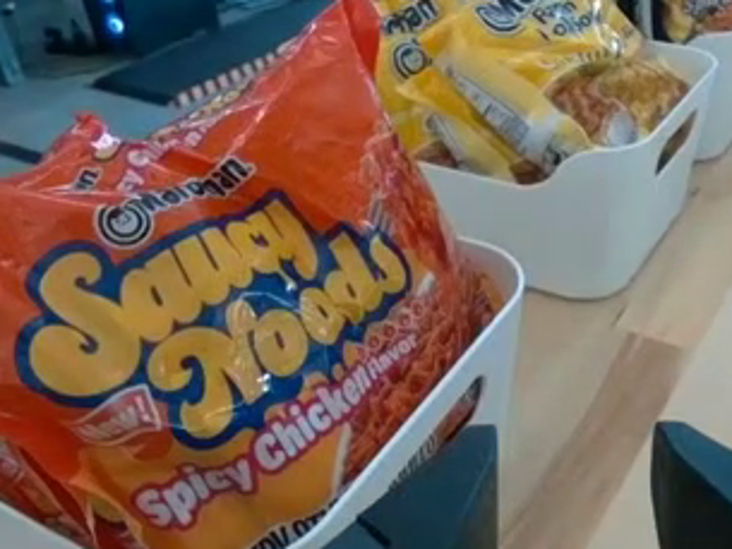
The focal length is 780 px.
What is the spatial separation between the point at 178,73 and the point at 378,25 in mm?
3133

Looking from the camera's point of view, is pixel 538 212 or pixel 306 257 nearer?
pixel 306 257

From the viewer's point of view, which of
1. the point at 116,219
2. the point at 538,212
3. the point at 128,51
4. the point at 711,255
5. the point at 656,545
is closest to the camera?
the point at 116,219

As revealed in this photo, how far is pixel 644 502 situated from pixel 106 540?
17.2 cm

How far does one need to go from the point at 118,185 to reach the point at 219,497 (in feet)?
0.238

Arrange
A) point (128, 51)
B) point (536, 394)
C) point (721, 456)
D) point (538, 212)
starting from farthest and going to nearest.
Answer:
1. point (128, 51)
2. point (538, 212)
3. point (536, 394)
4. point (721, 456)

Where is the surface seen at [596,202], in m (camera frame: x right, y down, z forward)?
(0.098, -0.031, 0.322)

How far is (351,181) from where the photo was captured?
0.195 metres

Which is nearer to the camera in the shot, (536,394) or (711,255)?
(536,394)

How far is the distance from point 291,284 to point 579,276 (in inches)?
7.83

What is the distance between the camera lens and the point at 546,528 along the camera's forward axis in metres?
0.255

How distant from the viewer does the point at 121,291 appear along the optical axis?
17.1cm

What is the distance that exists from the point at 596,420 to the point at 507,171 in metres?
0.120

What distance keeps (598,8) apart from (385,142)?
8.81 inches

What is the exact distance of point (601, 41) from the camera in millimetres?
356

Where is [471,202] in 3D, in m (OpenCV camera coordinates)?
(0.050, -0.033, 0.359)

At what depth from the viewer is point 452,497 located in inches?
3.12

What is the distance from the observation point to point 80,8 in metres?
3.649

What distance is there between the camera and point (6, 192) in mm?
175

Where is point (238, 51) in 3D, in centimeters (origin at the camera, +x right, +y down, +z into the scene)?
(-49.3, -89.8, 333.6)

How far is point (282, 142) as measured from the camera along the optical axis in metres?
0.192

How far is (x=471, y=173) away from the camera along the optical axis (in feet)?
1.171
